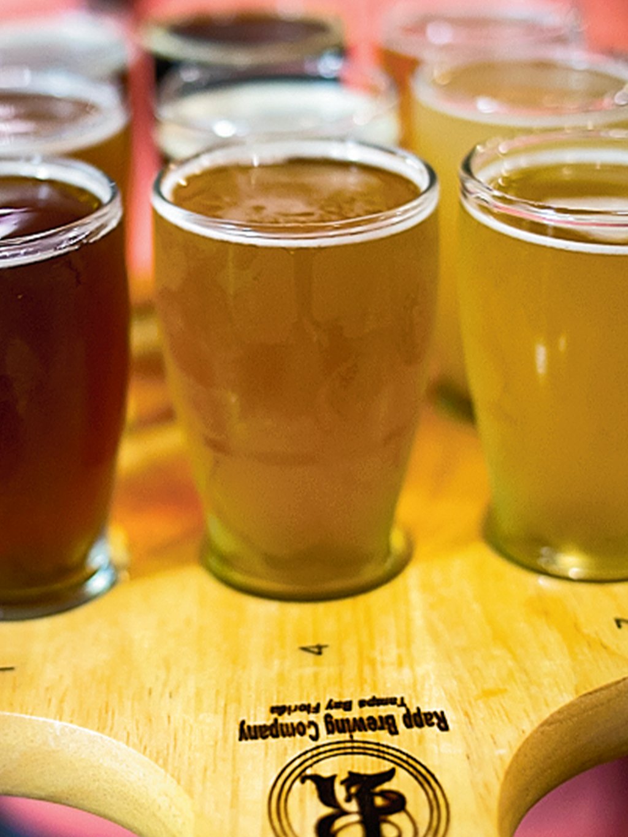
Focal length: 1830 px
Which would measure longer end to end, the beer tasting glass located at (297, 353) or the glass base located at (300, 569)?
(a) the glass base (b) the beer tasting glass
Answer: b
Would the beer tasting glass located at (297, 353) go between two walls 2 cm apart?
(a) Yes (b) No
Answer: b
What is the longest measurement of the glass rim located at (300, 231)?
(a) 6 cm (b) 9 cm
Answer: a
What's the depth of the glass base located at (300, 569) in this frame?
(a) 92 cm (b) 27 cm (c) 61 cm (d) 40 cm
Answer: d
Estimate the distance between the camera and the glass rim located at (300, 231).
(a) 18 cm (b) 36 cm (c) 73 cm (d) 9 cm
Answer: b
